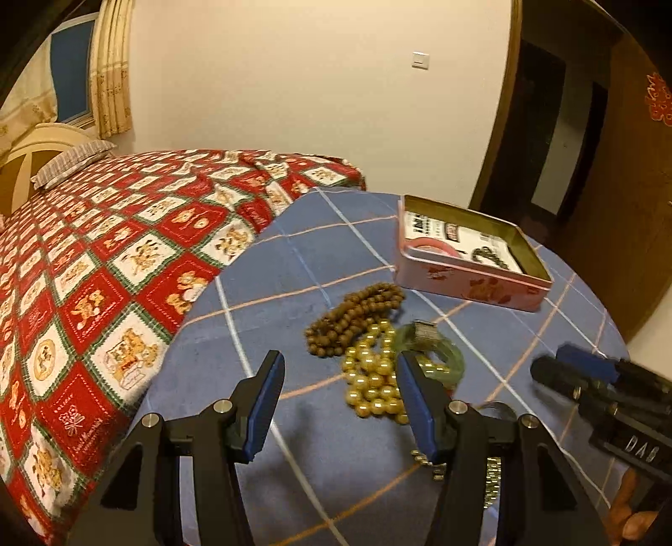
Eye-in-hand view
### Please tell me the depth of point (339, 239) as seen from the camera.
31.2 centimeters

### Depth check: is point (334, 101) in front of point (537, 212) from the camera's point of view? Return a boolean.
true

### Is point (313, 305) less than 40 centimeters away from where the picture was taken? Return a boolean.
true

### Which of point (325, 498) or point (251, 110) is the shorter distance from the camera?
point (325, 498)

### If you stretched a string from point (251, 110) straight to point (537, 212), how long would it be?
323.7 centimeters

